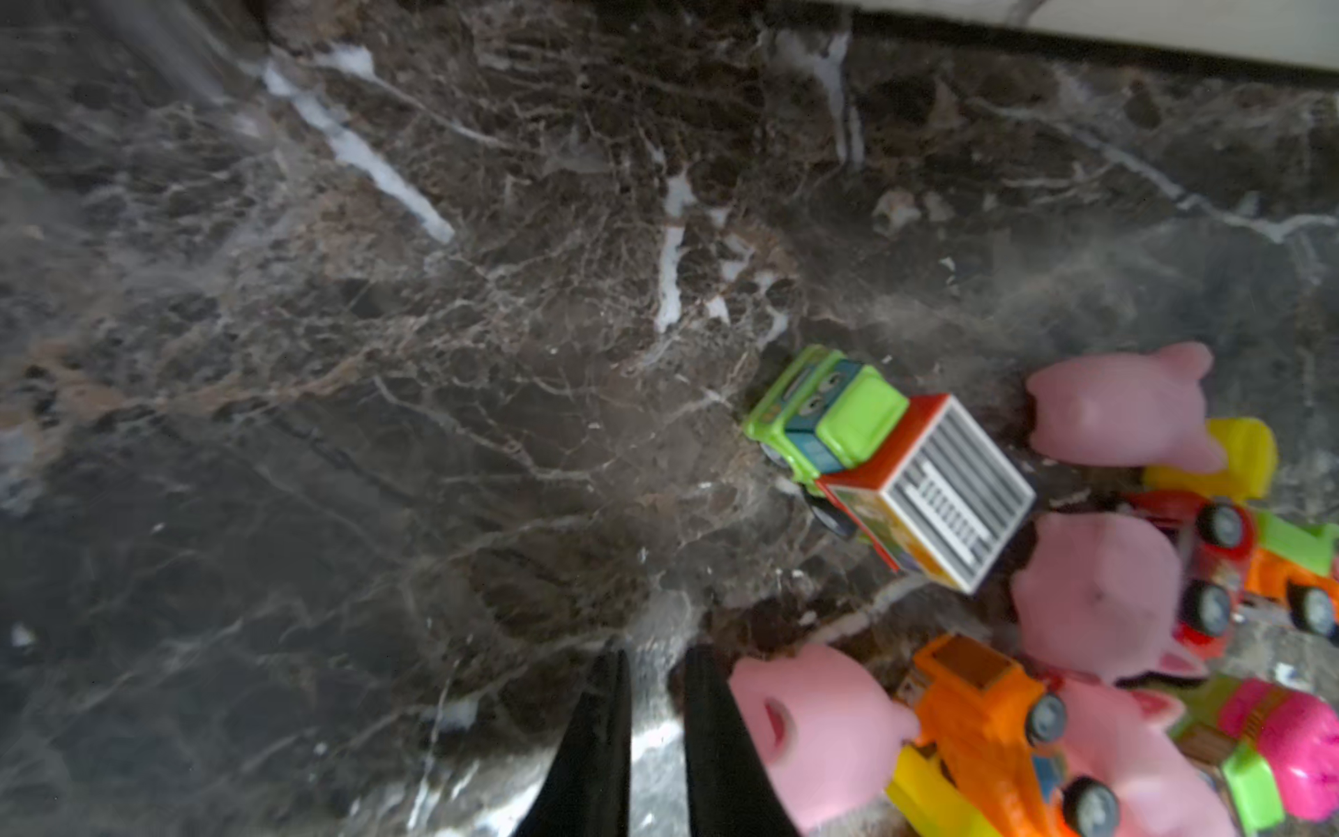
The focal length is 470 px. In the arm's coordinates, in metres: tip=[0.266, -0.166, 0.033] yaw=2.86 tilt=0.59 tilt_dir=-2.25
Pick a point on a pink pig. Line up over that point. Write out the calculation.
Pink pig: at (1118, 405)
Where the gripper would land: (636, 630)
Gap right in the image: about 0.126 m
Gap up in the image: about 0.052 m
Image right, in the arm's axes = (cos(yaw), sin(yaw)) = (cos(2.86), sin(2.86)) = (-0.961, 0.278)
Image up, in the arm's axes = (-sin(yaw), cos(yaw)) = (-0.278, -0.961)
Move = gap right * image right + gap up * image up = 0.126 * (-0.961, 0.278) + 0.052 * (-0.278, -0.961) = (-0.136, -0.015) m
Target = tip + move = (0.266, -0.166) + (-0.136, -0.015) = (0.130, -0.181) m
Length of the move = sqrt((-0.136)^2 + (-0.015)^2) = 0.137 m
Lined up before moving (within 0.02 m)? 0.137 >= 0.02, so no
